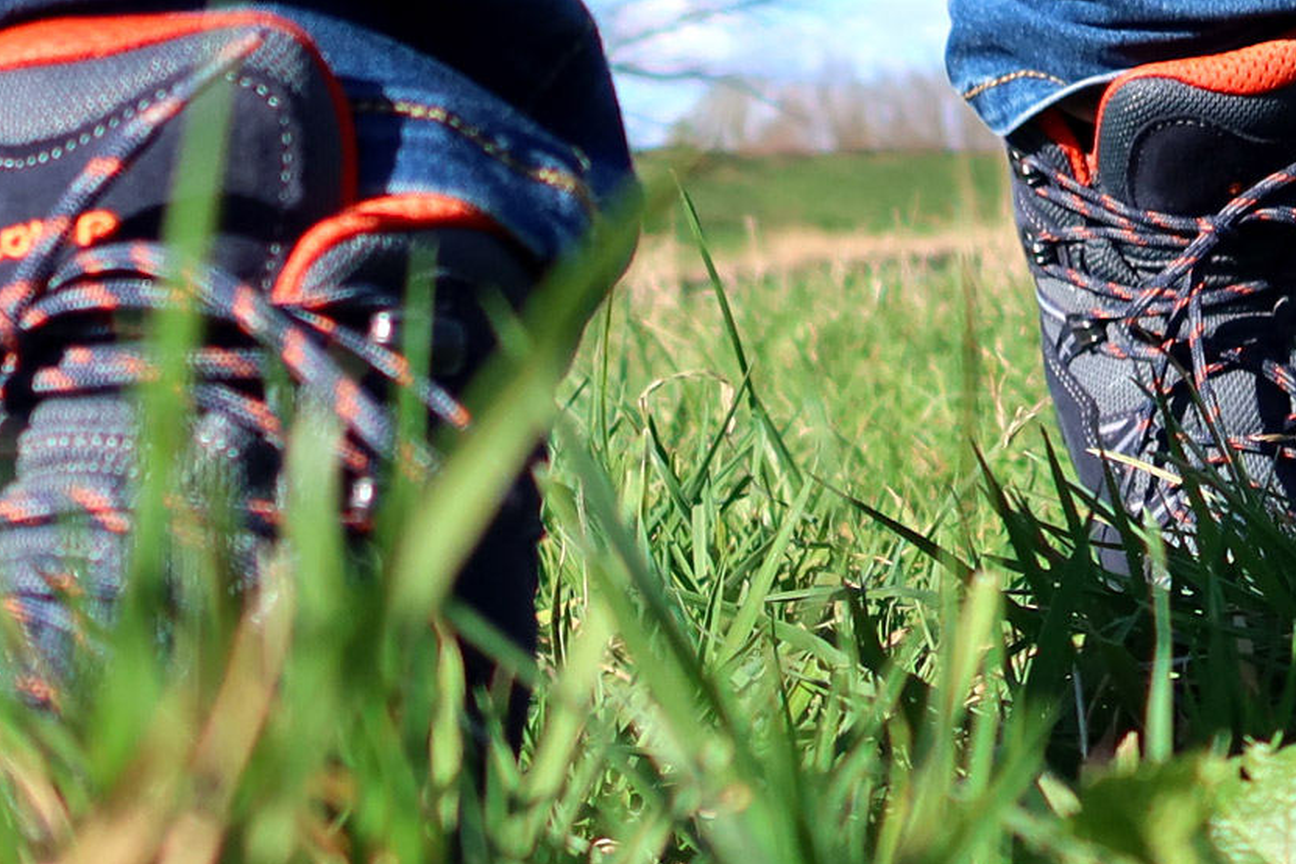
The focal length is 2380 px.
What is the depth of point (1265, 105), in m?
0.739
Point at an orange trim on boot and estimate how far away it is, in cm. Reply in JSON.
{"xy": [1245, 63], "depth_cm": 74.2}
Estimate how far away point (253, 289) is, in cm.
53.9
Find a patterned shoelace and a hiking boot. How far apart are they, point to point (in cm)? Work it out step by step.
Patterned shoelace: pixel (1192, 300), depth ≈ 75.7 cm
Hiking boot: pixel (1211, 272), depth ≈ 76.5 cm
Gap across the image ≈ 1.2 cm
Depth gap = 76.5 - 75.7 = 0.8 cm
Distance = sqrt(gap across the image^2 + depth gap^2) = sqrt(1.2^2 + 0.8^2) = 1.4 cm
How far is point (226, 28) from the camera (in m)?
0.540
